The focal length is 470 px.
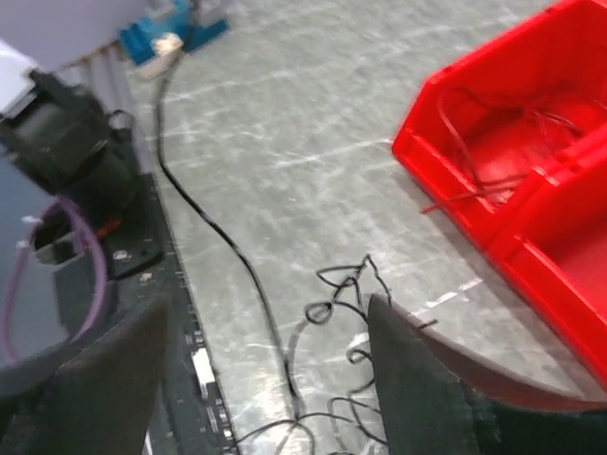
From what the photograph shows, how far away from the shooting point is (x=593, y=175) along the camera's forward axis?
0.961 ft

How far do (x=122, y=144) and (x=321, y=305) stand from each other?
0.31 meters

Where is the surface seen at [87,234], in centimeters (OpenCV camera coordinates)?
(-21.4, 0.7, 45.1)

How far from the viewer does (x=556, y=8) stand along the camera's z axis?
1.187 feet

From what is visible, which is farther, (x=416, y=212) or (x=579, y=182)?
(x=416, y=212)

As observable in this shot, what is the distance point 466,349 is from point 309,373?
11.2 centimetres

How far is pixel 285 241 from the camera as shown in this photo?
1.341ft

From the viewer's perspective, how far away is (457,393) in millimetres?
74

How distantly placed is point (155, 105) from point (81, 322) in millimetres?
281

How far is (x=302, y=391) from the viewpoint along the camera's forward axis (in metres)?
0.34

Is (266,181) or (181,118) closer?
(266,181)

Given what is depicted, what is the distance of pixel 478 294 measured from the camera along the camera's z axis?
341 millimetres

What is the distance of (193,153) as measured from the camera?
1.643 feet

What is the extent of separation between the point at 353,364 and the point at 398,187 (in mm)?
159

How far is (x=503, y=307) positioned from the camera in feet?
1.09

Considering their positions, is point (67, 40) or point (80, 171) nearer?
point (80, 171)

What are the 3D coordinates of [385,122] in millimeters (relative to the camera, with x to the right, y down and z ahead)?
(77, -99, 452)
